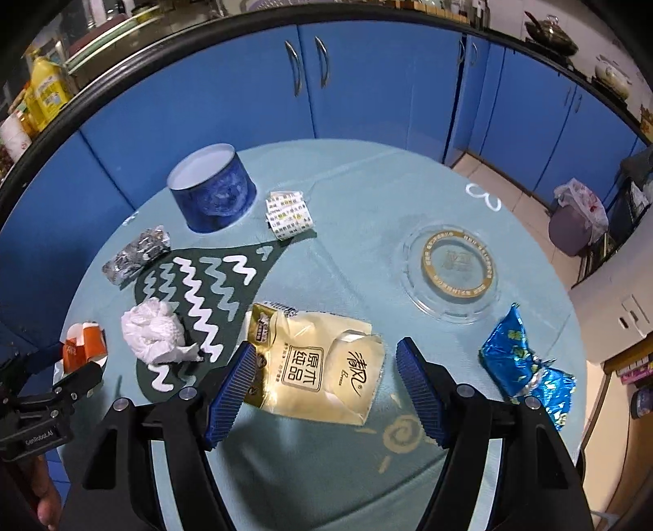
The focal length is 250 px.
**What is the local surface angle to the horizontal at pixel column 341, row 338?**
about 22 degrees

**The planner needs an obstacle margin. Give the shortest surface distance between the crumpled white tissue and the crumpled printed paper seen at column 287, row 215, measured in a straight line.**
about 9.3 cm

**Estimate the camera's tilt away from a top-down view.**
about 34 degrees

